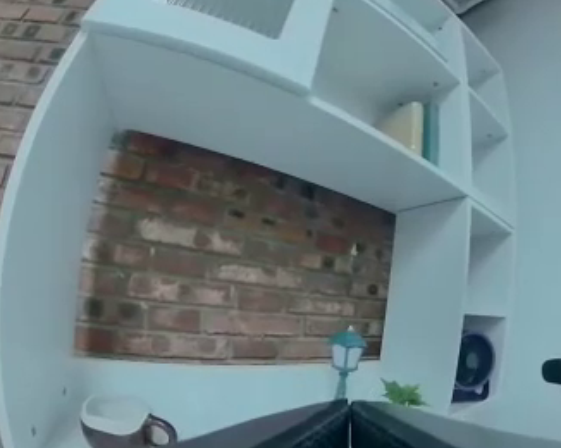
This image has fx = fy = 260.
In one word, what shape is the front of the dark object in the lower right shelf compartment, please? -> Round
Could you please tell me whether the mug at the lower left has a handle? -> Yes, the mug has a handle.
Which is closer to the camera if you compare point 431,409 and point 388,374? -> point 431,409
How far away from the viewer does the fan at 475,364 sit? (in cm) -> 45.7
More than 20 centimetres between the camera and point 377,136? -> Yes.
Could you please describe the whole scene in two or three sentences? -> A white shelving unit stands in front of a brick wall, with a dark gripper reaching in from the bottom of the view. A brown and white mug, a teal lantern-shaped object and a green leafy item are near the bottom, and two book-like objects stand on an upper shelf. A dark object sits in a compartment at the lower right.
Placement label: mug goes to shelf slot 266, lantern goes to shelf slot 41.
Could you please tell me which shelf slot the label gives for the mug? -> The label gives shelf slot 266 for the mug.
